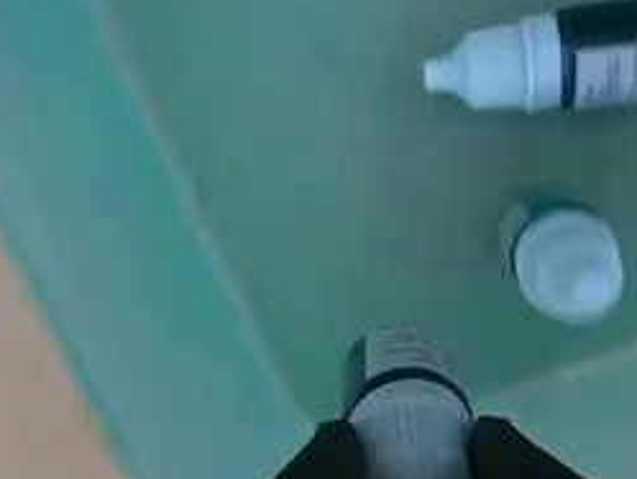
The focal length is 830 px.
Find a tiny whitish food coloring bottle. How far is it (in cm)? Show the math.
Pixel: (410, 418)
Edge pixels: (361, 443), (466, 443)
Apparent size = 466 - 361 = 105 px
True size ≈ 1.2 cm
Distance = focal length × true size / apparent size = 830 × 1.2 / 105 = 9.5 cm
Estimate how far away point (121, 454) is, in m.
0.20
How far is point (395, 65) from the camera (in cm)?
16.6
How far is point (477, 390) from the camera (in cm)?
18.3
